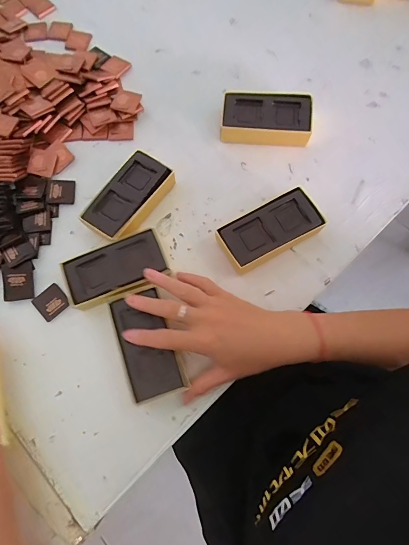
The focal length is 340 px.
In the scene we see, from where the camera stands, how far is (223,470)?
0.47 metres

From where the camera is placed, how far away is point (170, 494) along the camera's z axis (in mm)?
1137

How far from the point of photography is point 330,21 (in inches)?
20.06

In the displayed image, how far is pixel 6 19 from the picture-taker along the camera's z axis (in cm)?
53.7

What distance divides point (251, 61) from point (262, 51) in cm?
2.3

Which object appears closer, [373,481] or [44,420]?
[373,481]

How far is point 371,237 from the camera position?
41.4cm

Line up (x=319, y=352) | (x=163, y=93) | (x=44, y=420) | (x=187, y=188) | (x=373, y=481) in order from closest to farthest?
(x=373, y=481), (x=319, y=352), (x=44, y=420), (x=187, y=188), (x=163, y=93)

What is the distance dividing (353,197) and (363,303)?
2.866ft

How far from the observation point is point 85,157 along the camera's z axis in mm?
460

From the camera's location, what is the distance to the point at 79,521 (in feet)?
1.11

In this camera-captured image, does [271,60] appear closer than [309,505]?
No

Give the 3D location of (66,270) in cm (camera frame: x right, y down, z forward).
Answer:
(-15.6, -0.2, 38.4)

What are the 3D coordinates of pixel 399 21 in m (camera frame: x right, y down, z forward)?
(0.291, -0.375, 0.509)

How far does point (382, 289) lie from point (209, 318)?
3.422 feet

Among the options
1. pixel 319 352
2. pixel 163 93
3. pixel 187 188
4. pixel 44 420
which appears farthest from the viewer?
pixel 163 93

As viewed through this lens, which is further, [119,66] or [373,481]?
[119,66]

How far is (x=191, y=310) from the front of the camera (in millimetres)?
342

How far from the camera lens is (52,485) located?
348 millimetres

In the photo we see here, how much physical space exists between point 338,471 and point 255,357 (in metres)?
0.11

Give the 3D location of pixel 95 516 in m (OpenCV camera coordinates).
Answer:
(-0.108, 0.243, 0.339)

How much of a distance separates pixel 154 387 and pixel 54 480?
0.466 ft

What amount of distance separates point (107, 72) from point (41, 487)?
53.2cm
